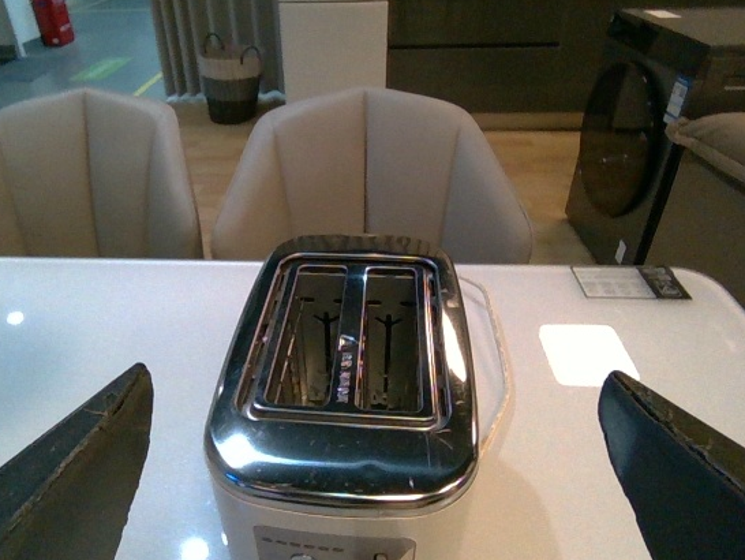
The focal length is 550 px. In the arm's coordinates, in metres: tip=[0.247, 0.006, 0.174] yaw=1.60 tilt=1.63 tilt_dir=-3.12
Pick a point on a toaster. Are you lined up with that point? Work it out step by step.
Toaster: at (340, 443)
Going straight down, the gripper lands: below the image
Error right in the image: about -0.007 m
Error up in the image: about 0.135 m
Image right, in the arm's axes = (cos(yaw), sin(yaw)) = (cos(1.60), sin(1.60)) = (-0.029, 1.000)
Image up, in the arm's axes = (-sin(yaw), cos(yaw)) = (-1.000, -0.029)
Move = error right * image right + error up * image up = -0.007 * (-0.029, 1.000) + 0.135 * (-1.000, -0.029) = (-0.135, -0.011) m
Goal = tip + move = (0.247, 0.006) + (-0.135, -0.011) = (0.112, -0.005) m
Length of the move = sqrt((-0.135)^2 + (-0.011)^2) = 0.135 m
Lined up (within 0.02 m)? 0.135 >= 0.02, so no
